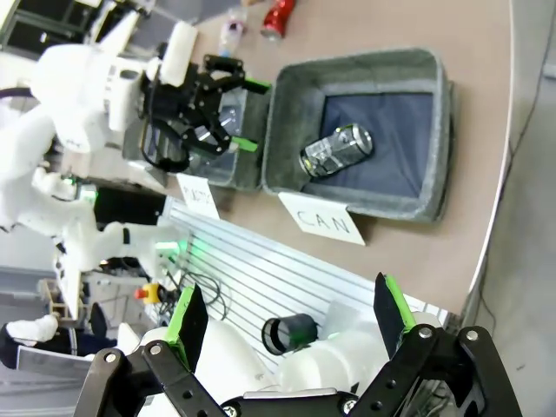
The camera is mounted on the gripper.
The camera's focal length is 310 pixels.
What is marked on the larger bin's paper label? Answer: It has a word handwritten in dark capital letters, reading "CAN".
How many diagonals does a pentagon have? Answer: A pentagon has five diagonals.
Give the depth of the basket @ 286,121 relative to the camera. [cm] Format: JSON Answer: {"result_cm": 54.3}
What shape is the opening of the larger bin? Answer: Rectangular with rounded corners
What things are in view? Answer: Two fabric bins with paper labels, cans, a plastic bottle, white robot arms, black grippers with green tips, a table and a seated person.
Which is at less depth: point 175,294 or point 323,221? Format: JSON Answer: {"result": "point 323,221"}
